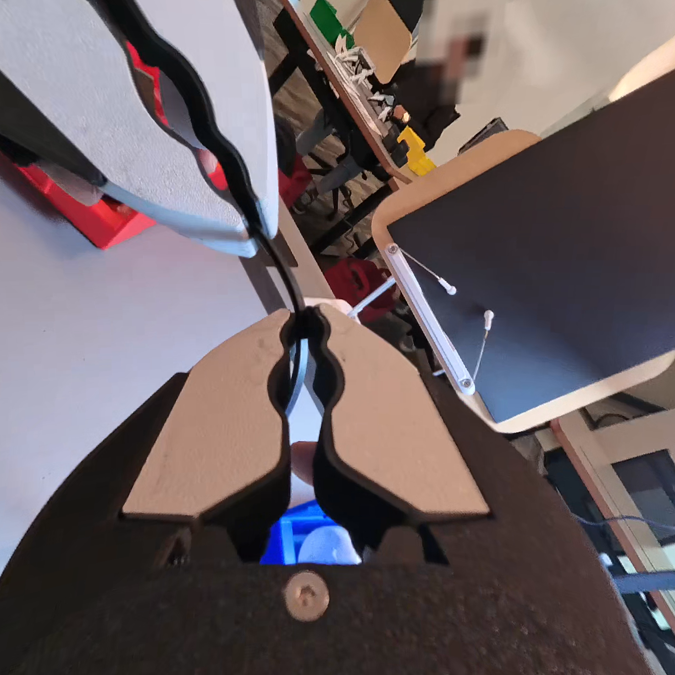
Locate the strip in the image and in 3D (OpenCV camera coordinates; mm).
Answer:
(288,273), at (-20, -24, 138)

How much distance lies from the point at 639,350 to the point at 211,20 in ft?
1.691

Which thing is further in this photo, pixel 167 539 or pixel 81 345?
pixel 81 345

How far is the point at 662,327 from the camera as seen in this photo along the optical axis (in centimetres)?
44.4

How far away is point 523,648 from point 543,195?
1.741ft

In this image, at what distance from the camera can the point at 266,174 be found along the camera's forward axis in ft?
0.405

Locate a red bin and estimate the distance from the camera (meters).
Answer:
(95,215), 0.298 meters

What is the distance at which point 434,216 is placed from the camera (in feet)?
1.630

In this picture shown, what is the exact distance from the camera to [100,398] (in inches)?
10.79

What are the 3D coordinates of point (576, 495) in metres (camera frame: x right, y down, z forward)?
(0.966, 0.651, 1.614)

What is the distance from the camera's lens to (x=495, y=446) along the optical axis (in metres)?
0.078

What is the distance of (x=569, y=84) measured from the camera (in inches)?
150.84

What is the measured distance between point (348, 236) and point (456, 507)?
9.711 feet

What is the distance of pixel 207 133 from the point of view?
11.2cm

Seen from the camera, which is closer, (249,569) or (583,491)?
(249,569)

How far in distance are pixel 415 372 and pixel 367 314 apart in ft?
6.367

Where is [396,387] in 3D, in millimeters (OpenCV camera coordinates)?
(14, 12, 92)

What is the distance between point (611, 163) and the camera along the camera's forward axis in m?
0.469

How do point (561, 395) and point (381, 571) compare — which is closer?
point (381, 571)
